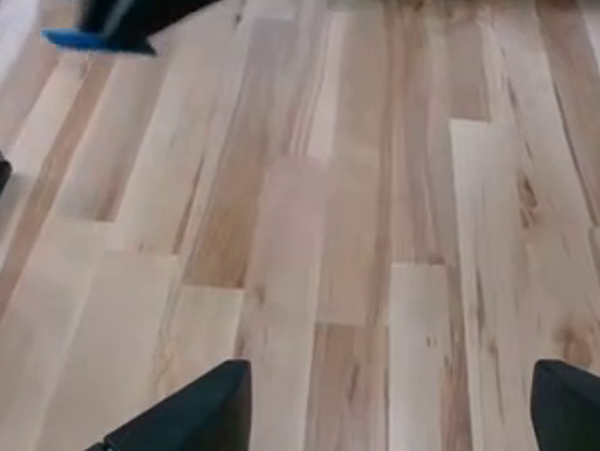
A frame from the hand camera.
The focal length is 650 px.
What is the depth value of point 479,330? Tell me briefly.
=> Approximately 371 mm.
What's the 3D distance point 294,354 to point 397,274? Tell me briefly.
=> 85 mm or so.
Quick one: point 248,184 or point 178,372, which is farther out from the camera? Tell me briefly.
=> The more distant is point 248,184.
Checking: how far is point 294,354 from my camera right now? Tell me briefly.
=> Roughly 361 mm from the viewpoint.
